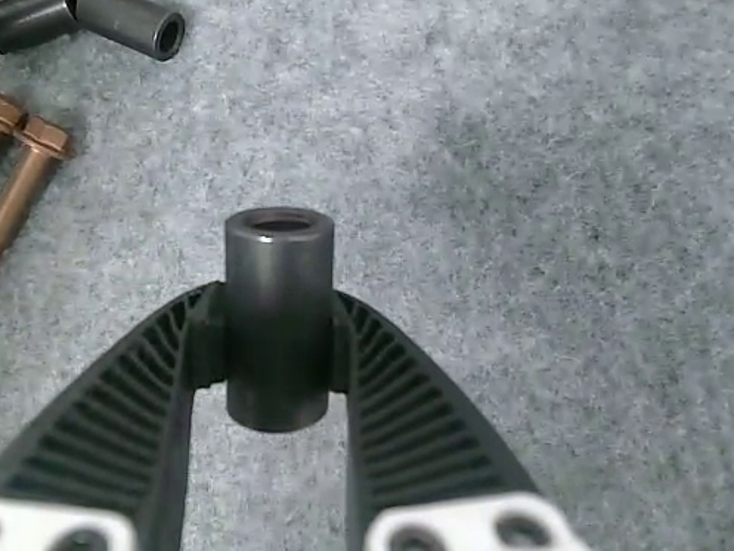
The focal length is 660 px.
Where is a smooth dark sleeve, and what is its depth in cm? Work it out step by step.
Location: (276, 278)
Edge pixels: (279, 207), (279, 432)
Size in pixels = 432 - 207 = 225 px
Physical size ≈ 4.1 cm
Distance = focal length * physical size / size in pixels = 660 * 4.1 / 225 = 12.0 cm
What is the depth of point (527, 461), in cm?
19.5
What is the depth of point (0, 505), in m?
0.07
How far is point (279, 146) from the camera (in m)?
0.23
